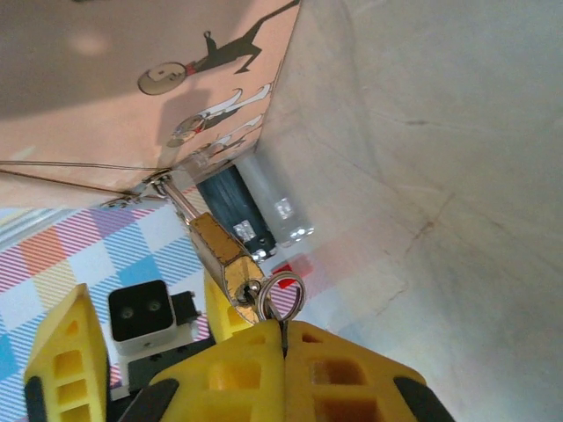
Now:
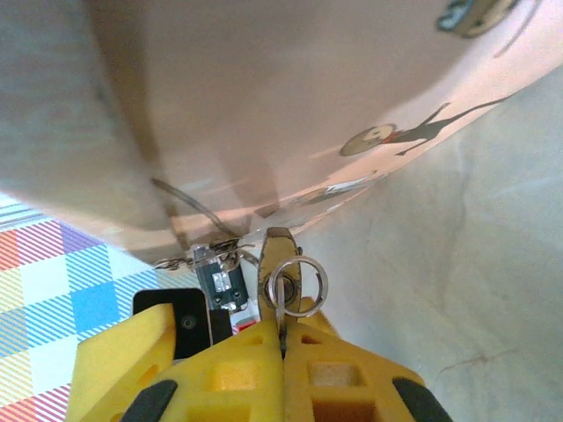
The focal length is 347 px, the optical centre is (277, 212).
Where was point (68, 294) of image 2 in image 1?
[115, 274]
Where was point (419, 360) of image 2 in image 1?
[386, 251]
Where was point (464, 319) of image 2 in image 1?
[400, 179]
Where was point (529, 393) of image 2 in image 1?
[479, 249]
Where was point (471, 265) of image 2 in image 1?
[380, 97]
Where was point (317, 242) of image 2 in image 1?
[281, 154]
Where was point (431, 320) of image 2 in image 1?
[377, 196]
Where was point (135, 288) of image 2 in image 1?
[174, 256]
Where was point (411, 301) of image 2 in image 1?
[357, 181]
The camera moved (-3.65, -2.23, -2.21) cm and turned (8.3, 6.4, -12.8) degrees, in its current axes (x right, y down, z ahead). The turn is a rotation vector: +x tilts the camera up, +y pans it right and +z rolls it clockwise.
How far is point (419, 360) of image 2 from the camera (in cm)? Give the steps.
Same point in image 1: (386, 251)
Lens distortion: small
Corrected for the turn = (386, 251) rotated by (-8.3, -6.4, 12.8) degrees = (331, 320)
Parallax in x = 331 - 419 = -88 px
Pixels from centre = 331 - 277 = 54 px
Depth = (focal length * move right - pixels from centre * move ahead) / parallax = (347 * (-3.65) - 54 * (-2.21)) / (-88) = (-1266.55 - (-119.34)) / (-88) = -1147.21 / (-88) = 13.0 cm
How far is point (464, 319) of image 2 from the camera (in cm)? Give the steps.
Same point in image 1: (400, 179)
Lens distortion: small
Corrected for the turn = (400, 179) rotated by (-8.3, -6.4, 12.8) degrees = (357, 252)
Parallax in x = 357 - 464 = -107 px
Pixels from centre = 357 - 277 = 80 px
Depth = (focal length * move right - pixels from centre * move ahead) / parallax = (347 * (-3.65) - 80 * (-2.21)) / (-107) = (-1266.55 - (-176.8)) / (-107) = -1089.75 / (-107) = 10.2 cm
